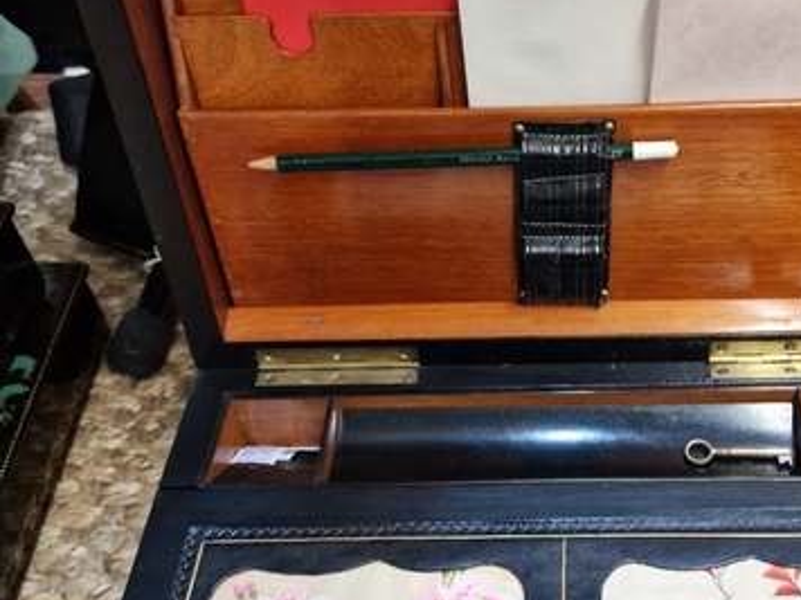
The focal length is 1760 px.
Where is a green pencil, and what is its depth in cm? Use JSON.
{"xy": [435, 160], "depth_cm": 71.3}
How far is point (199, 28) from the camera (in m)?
0.686
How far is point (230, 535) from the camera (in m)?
0.727
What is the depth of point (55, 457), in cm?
86.9
